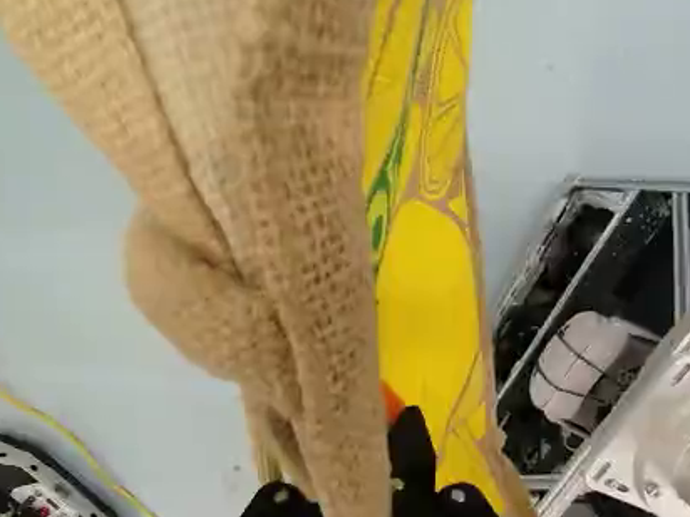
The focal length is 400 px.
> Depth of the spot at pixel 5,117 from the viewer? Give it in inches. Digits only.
37.7
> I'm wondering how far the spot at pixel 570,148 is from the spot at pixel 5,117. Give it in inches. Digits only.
47.5
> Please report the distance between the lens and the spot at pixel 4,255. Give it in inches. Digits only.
40.6
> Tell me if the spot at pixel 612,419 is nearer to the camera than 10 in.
no
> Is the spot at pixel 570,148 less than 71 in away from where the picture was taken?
yes
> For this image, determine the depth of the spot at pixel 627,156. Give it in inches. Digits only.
32.8
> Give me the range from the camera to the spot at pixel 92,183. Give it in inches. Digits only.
38.3
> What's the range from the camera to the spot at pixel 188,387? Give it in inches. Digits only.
42.0
